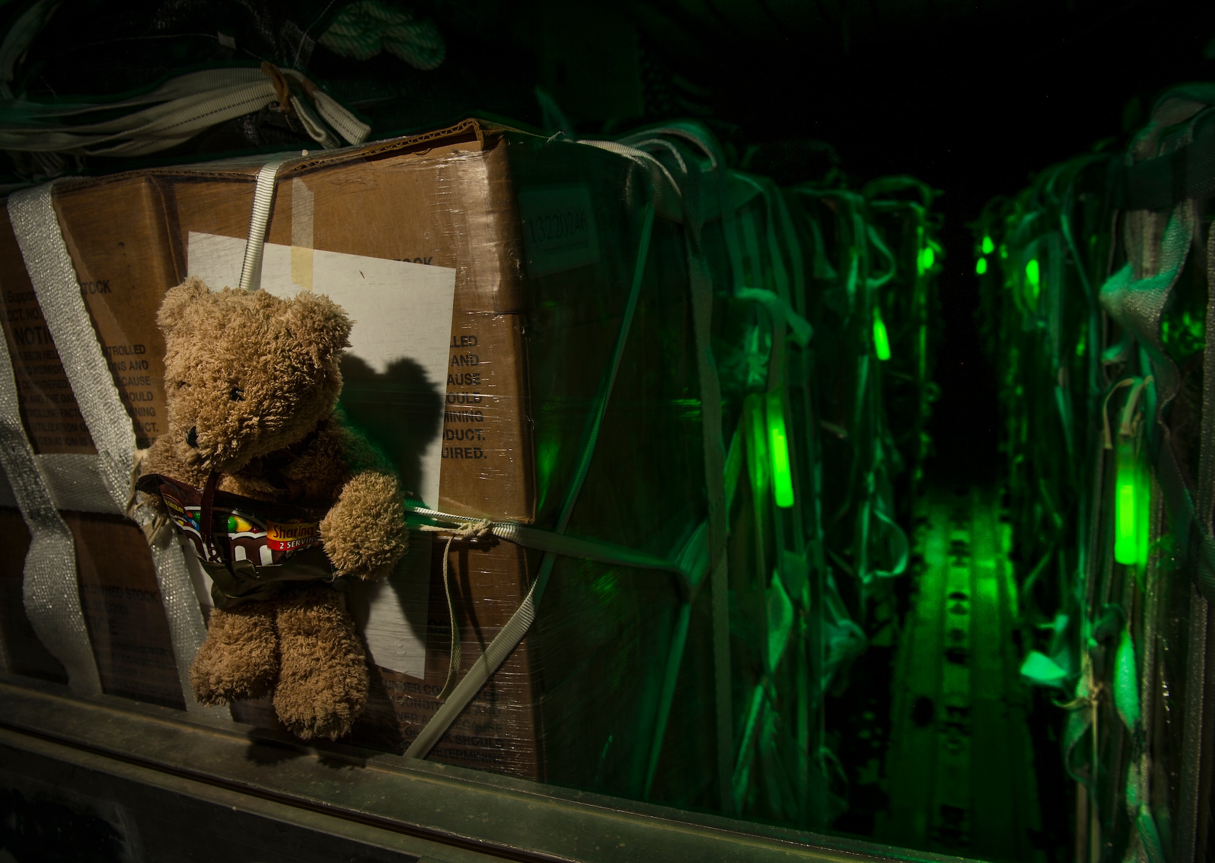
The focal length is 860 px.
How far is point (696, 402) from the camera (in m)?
0.863
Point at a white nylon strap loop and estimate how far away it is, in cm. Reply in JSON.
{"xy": [98, 413], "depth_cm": 67.6}
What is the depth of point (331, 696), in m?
0.558
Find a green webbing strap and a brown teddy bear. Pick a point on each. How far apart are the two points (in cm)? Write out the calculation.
Green webbing strap: pixel (707, 409), depth ~ 83.4 cm
Brown teddy bear: pixel (271, 497), depth ~ 55.6 cm
Offset across the image ~ 32.2 cm
Depth offset = 83.4 - 55.6 = 27.8 cm
Straight-line distance = sqrt(offset across the image**2 + depth offset**2) = sqrt(32.2**2 + 27.8**2) = 42.5 cm
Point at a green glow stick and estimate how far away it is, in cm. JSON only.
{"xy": [1130, 507], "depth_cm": 83.8}
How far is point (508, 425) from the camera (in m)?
0.540
